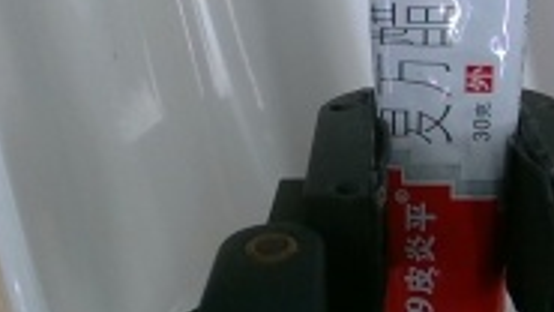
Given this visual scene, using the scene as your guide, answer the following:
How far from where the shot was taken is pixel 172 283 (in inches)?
10.80

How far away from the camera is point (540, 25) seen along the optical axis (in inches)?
9.47

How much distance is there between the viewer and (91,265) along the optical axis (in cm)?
26.7

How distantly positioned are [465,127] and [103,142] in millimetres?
194

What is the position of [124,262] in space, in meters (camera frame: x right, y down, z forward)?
(-0.058, 0.041, 0.271)

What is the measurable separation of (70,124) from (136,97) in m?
0.027

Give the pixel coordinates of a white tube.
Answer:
[453,22]

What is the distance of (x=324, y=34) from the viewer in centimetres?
25.5

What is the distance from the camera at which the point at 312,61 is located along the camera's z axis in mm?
257

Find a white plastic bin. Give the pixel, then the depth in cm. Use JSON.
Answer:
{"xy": [112, 70], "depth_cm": 25.6}

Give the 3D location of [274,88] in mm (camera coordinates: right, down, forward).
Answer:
(0, -27, 261)

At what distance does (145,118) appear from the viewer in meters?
0.263

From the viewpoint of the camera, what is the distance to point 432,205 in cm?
9.2

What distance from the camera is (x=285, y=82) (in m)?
0.260
